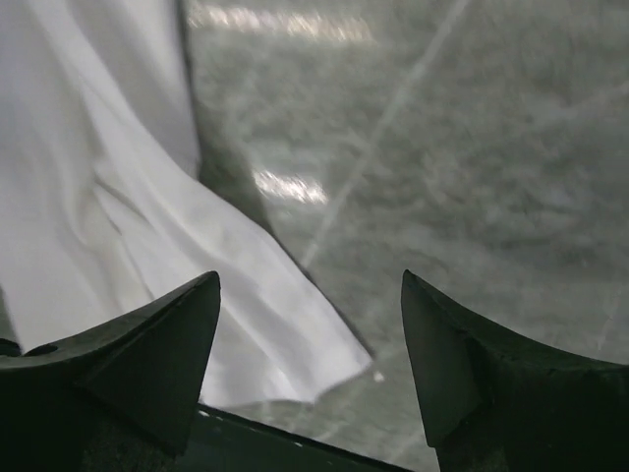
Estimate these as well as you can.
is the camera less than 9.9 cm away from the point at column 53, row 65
No.
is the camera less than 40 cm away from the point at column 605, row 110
Yes.
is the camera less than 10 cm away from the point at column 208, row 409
No.
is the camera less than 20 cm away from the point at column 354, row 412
No.
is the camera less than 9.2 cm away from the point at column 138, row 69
No.
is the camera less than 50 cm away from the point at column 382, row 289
Yes.
